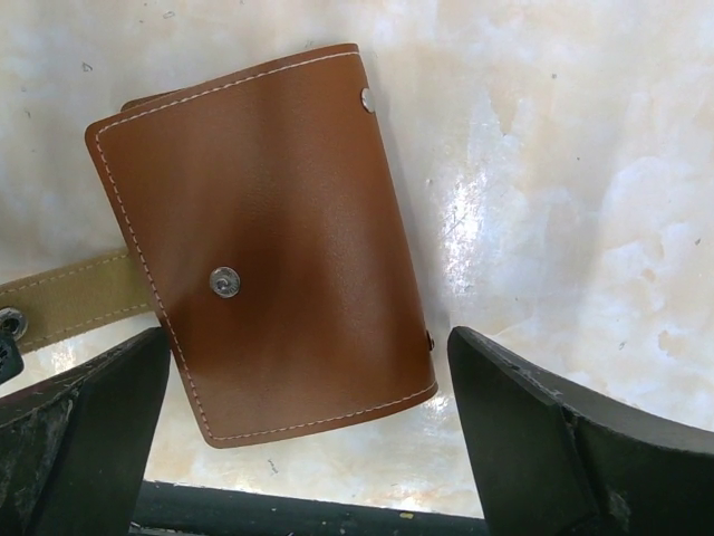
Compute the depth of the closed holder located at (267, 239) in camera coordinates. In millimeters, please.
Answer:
About 130 millimeters.
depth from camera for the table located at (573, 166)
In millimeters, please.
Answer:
About 152 millimeters.
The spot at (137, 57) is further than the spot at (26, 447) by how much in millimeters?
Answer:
About 65 millimeters.
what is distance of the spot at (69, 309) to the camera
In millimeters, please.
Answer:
About 131 millimeters.
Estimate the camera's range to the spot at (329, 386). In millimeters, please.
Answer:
About 141 millimeters.
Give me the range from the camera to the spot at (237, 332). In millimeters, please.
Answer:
About 137 millimeters.
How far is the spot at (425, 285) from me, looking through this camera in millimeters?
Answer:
About 156 millimeters.
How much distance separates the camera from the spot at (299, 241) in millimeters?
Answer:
About 131 millimeters.
